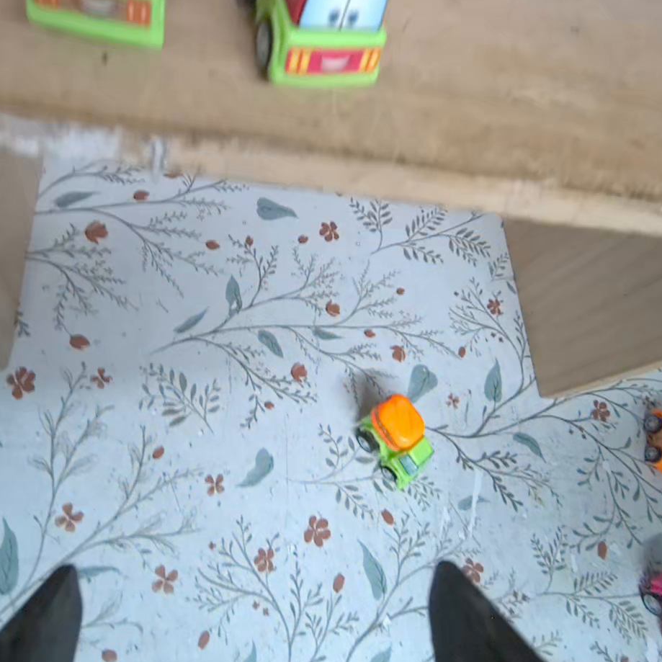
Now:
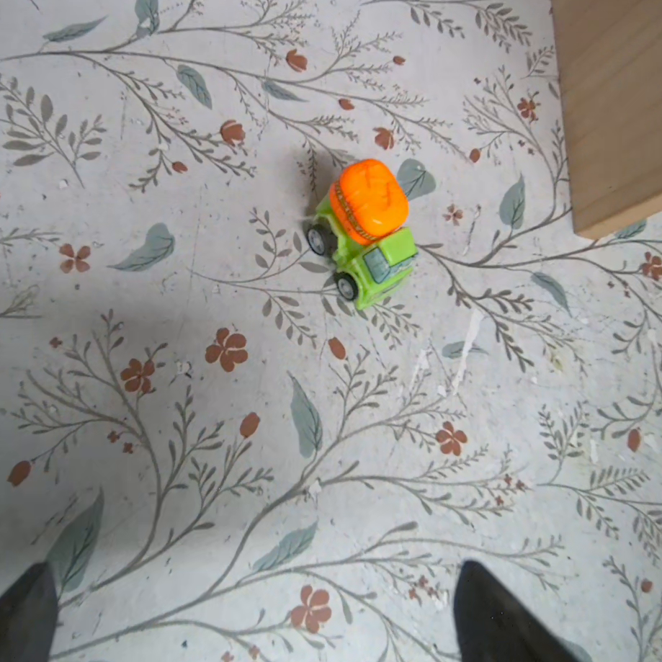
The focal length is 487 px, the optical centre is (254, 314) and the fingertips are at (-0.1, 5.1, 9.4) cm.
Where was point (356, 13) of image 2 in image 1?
[367, 262]
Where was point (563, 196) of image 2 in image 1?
[528, 369]
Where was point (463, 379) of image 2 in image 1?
[475, 524]
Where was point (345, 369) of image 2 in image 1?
[394, 531]
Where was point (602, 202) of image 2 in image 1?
[557, 379]
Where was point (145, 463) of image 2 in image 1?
[277, 620]
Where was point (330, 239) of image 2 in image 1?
[374, 444]
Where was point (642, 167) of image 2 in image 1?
[584, 357]
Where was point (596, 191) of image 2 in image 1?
[552, 369]
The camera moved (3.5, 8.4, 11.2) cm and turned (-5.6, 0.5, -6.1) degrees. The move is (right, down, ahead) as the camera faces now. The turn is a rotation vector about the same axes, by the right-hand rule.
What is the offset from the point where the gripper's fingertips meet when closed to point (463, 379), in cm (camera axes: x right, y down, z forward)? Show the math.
Match in image 1: (475, 524)
Lens distortion: small, but non-square pixels can throw off triangulation
Estimated depth ~ 22.0 cm
Right of the camera = (x - centre x) * depth / focal length = (463 - 254) * 22.0 / 487 = 9.4 cm
Down from the camera = (y - centre y) * depth / focal length = (379 - 314) * 22.0 / 487 = 2.9 cm
Offset = (right, down, depth) - fingertips = (9.4, 2.9, 22.0) - (-0.1, 5.1, 9.4) = (9.5, -2.2, 12.6) cm
Between the fingers? no
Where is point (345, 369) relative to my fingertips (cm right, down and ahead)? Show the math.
Match in image 1: (394, 531)
Lens distortion: small, but non-square pixels can throw off triangulation
Estimated depth ~ 20.7 cm
Right of the camera = (x - centre x) * depth / focal length = (345 - 254) * 20.7 / 487 = 3.9 cm
Down from the camera = (y - centre y) * depth / focal length = (369 - 314) * 20.7 / 487 = 2.3 cm
Offset = (right, down, depth) - fingertips = (3.9, 2.3, 20.7) - (-0.1, 5.1, 9.4) = (4.0, -2.8, 11.3) cm
Between the fingers? no
